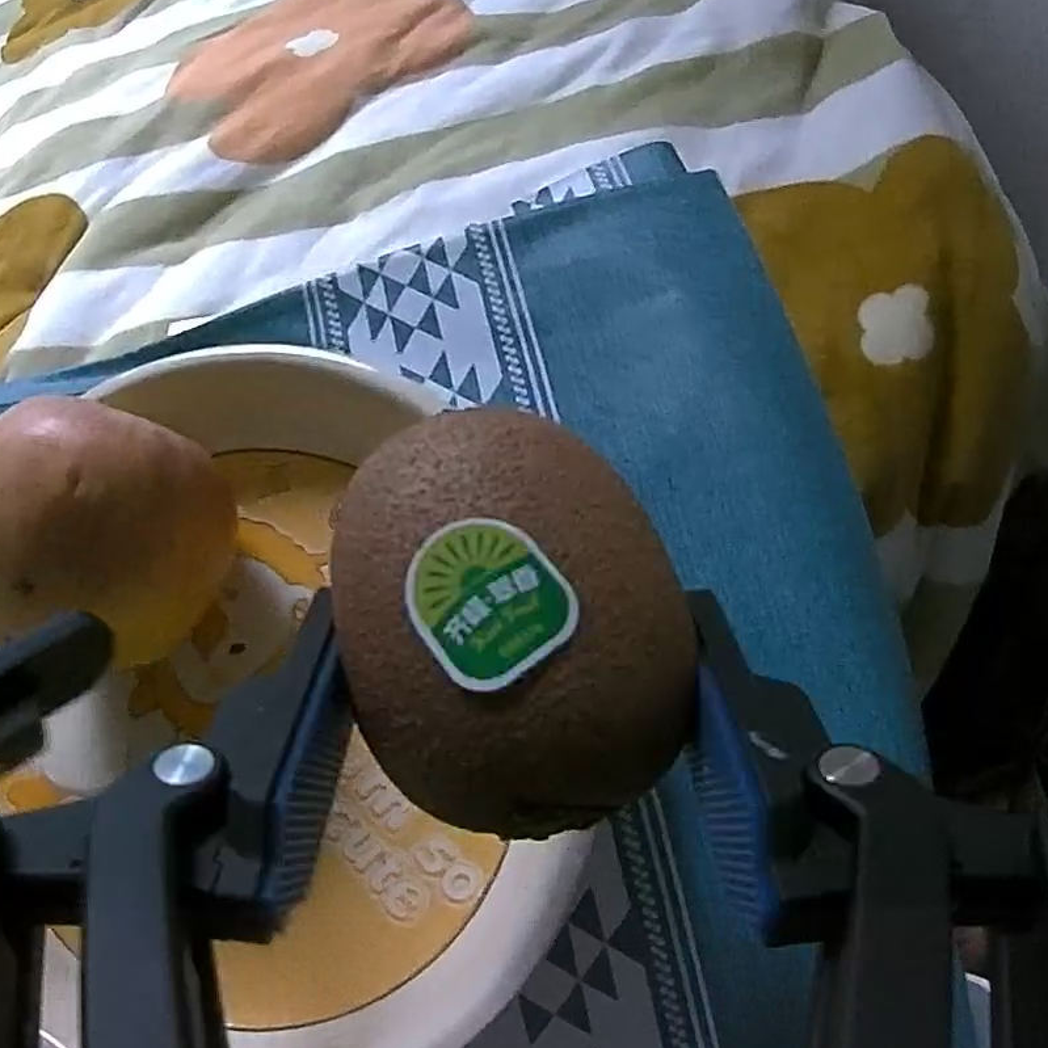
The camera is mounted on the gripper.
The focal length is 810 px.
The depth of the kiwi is 9.4cm.
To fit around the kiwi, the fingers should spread 4.5cm.
